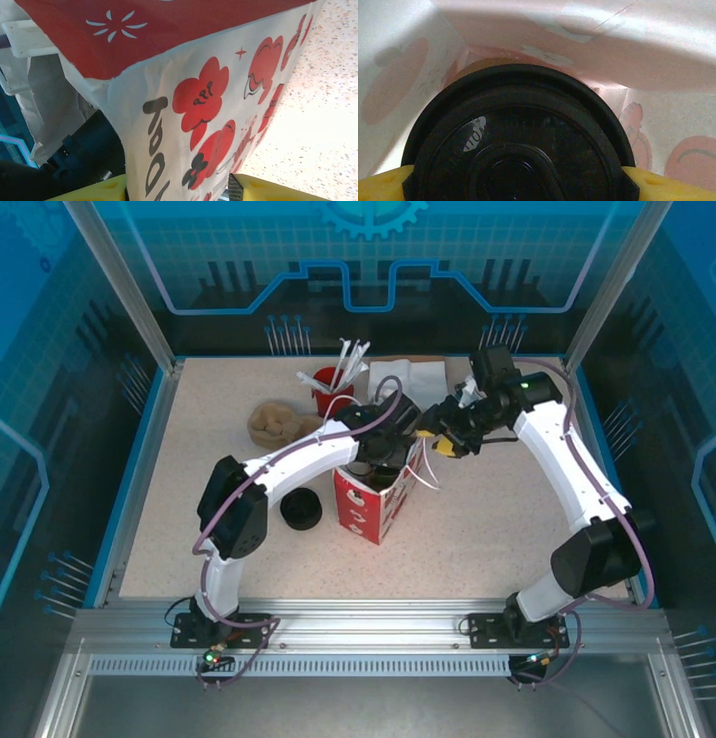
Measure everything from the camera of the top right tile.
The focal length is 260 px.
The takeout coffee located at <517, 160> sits 8 centimetres from the camera.
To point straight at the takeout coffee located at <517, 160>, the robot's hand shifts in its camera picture up.
